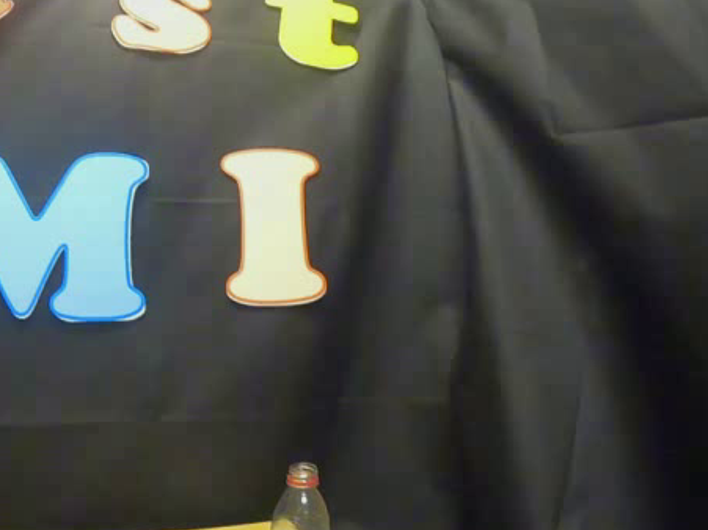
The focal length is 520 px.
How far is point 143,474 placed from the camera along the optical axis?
2.168ft

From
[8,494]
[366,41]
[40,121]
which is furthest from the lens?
[366,41]

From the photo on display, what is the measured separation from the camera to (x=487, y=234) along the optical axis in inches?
32.27

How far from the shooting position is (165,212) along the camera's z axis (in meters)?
0.753

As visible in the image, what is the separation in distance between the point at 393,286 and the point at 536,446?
38.1cm

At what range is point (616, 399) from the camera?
605 mm

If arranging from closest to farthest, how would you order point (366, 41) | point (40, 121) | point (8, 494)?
point (8, 494)
point (40, 121)
point (366, 41)

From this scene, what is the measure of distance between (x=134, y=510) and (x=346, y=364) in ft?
1.493

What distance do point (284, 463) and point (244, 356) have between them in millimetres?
221

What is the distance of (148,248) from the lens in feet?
2.394

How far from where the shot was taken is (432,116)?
37.24 inches

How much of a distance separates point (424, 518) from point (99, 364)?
1.974 ft

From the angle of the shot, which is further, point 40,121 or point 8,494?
point 40,121

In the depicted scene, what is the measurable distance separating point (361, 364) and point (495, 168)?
462mm

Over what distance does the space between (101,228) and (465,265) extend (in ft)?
1.943

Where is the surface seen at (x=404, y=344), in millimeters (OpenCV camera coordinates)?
(86, 147, 839)

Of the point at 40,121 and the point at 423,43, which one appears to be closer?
the point at 40,121

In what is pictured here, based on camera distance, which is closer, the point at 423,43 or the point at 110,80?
the point at 110,80

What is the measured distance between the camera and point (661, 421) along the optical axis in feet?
1.788

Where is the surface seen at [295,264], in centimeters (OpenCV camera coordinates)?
(-9.5, -0.2, 83.5)

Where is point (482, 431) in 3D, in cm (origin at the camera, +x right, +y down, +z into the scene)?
(20.8, 27.7, 72.2)

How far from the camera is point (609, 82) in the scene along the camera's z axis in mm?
702

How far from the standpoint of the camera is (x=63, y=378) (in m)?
0.629
